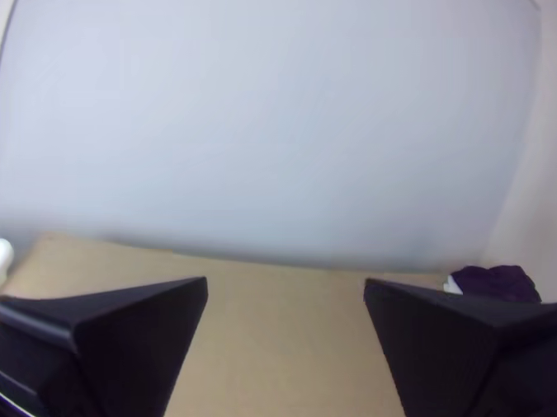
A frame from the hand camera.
In camera coordinates, the point at (335, 350) has a depth of 37.0cm.
Relative to the camera, the point at (467, 107) sits at a depth of 72.4cm.
The point at (249, 34) appears at a camera distance of 56.3cm.
Measured from the camera, the closer of the point at (253, 308) and the point at (435, 306) is the point at (435, 306).
Between the point at (210, 65) and the point at (487, 211), the more distant from the lens is the point at (487, 211).
As the crow flies, the point at (487, 211) to the point at (467, 107) is 44.7cm.
As the crow flies, the point at (249, 34) to the point at (335, 350) is 65.3cm.
